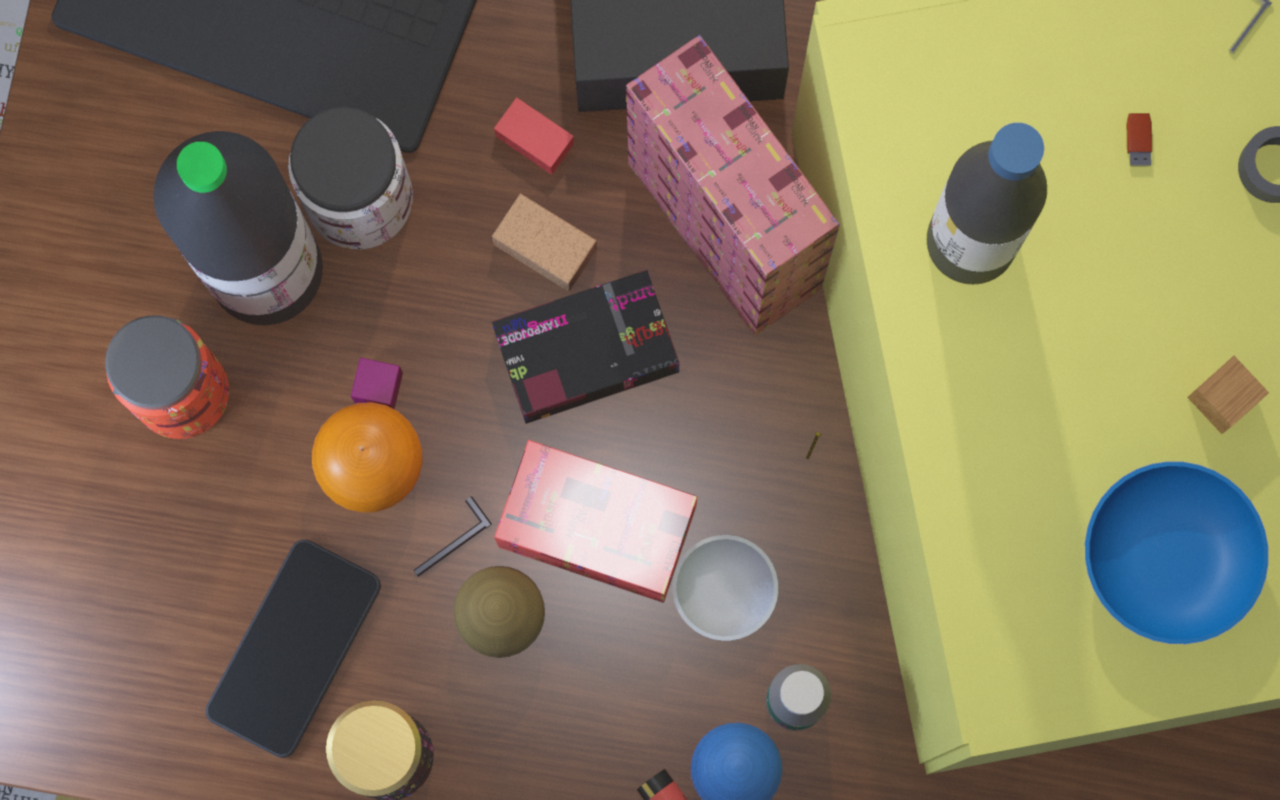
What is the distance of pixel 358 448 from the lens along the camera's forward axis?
201.1 centimetres

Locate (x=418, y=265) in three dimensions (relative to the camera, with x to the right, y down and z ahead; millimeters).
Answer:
(-168, -102, 2111)

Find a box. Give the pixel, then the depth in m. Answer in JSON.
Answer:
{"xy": [728, 185], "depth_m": 1.902}

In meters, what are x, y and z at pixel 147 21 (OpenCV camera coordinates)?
(-0.378, -0.291, 2.133)

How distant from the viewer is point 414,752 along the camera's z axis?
1.93m

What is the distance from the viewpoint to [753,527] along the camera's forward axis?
2.08 m

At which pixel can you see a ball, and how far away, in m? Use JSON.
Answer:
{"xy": [499, 611], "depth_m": 1.999}

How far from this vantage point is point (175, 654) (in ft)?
6.76

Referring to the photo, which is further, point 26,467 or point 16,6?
point 16,6

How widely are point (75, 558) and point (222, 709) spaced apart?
0.527 ft

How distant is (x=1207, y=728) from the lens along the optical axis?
6.723 ft

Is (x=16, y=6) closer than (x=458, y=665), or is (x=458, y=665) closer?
(x=458, y=665)

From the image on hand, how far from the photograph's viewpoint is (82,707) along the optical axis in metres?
2.05

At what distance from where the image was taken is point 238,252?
187.4 cm

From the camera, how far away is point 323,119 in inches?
78.91

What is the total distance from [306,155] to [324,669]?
379 mm

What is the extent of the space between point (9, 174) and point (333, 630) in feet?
1.42

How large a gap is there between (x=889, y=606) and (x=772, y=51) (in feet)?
1.38
